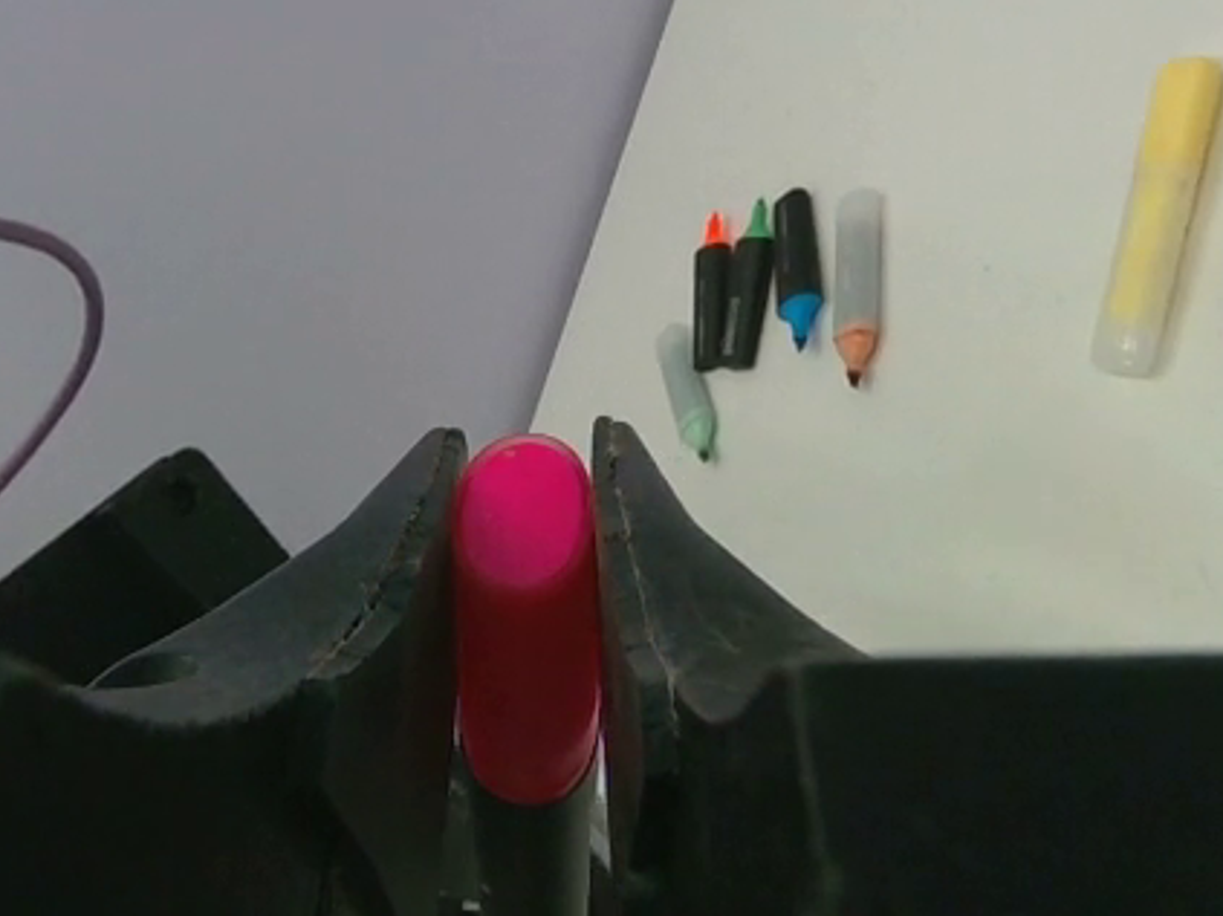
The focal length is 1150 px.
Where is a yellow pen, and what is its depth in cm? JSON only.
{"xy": [1186, 99], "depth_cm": 40.2}
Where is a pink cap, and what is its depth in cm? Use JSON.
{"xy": [524, 562], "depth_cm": 11.8}
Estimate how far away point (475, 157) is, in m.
0.821
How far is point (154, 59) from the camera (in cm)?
72.7
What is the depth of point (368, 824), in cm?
6.7
